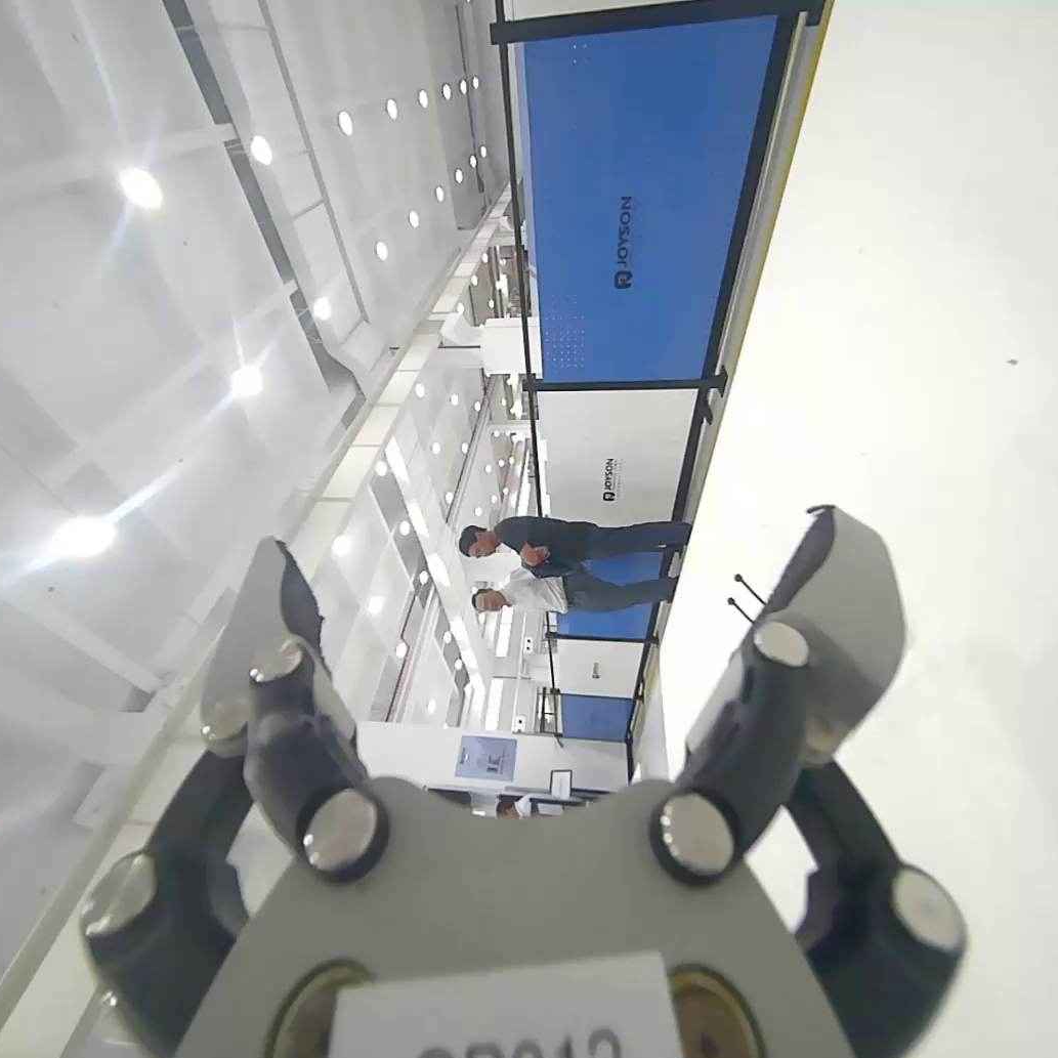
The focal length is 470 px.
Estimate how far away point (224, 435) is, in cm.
330.5
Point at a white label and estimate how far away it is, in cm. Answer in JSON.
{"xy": [597, 1019], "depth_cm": 4.2}
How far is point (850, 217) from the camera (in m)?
0.27
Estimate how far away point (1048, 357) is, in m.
0.15
